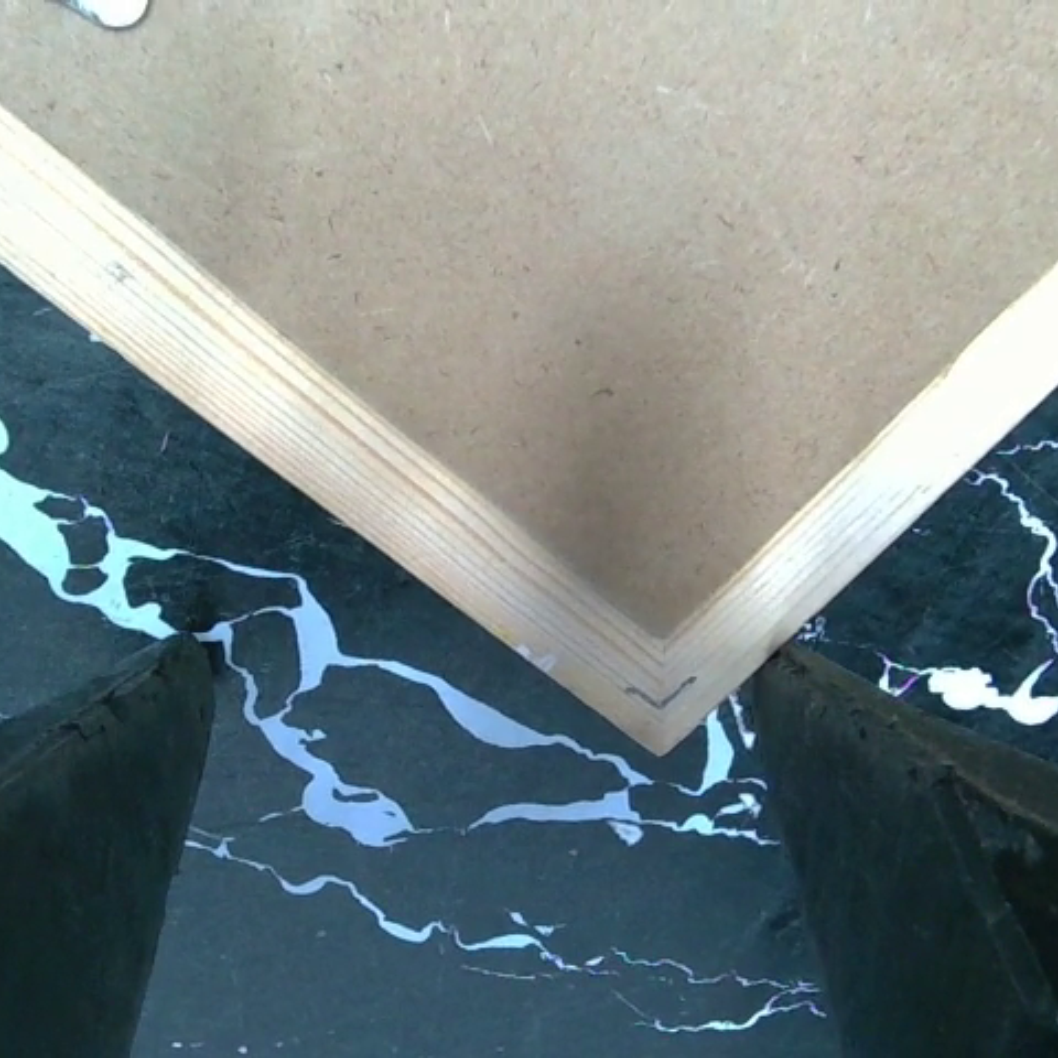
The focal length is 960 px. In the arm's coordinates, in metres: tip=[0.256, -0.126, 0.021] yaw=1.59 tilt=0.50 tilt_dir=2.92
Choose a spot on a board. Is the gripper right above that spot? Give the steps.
Board: at (618, 276)
Going straight down, the gripper lands at: (474, 633)
Error right in the image ≈ 0.018 m
Error up in the image ≈ 0.058 m
Image right, in the arm's axes = (cos(yaw), sin(yaw)) = (cos(1.59), sin(1.59)) = (-0.019, 1.000)
Image up, in the arm's axes = (-sin(yaw), cos(yaw)) = (-1.000, -0.019)
Move = error right · image right + error up · image up = 0.018 · (-0.019, 1.000) + 0.058 · (-1.000, -0.019) = (-0.058, 0.017) m
Target = tip + move = (0.256, -0.126) + (-0.058, 0.017) = (0.198, -0.109) m
Distance to move = √((-0.058)² + 0.017²) = 0.060 m
Lined up (within 0.02 m)? 0.060 ≥ 0.02, so no
